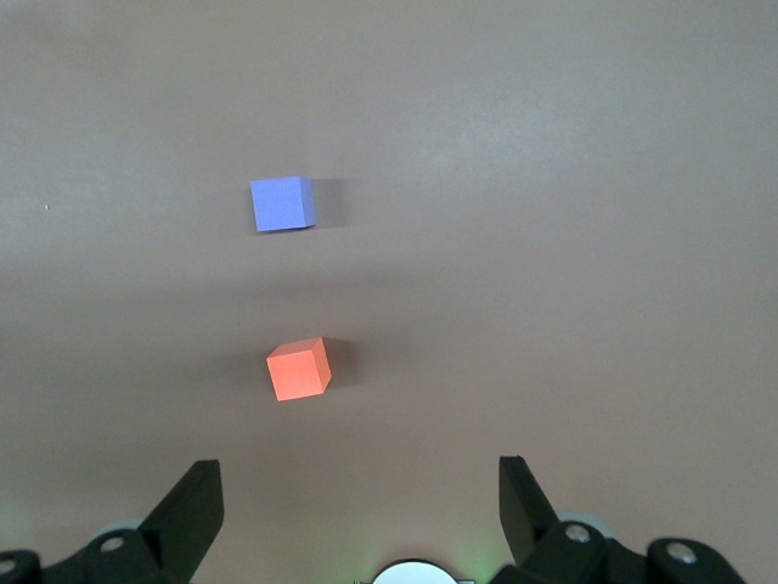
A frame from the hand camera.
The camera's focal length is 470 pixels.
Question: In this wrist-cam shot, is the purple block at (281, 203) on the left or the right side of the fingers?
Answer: left

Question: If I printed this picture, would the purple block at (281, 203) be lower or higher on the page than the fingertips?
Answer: higher

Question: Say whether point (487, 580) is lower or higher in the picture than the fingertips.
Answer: lower

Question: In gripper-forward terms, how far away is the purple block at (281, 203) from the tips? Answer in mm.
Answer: 413 millimeters

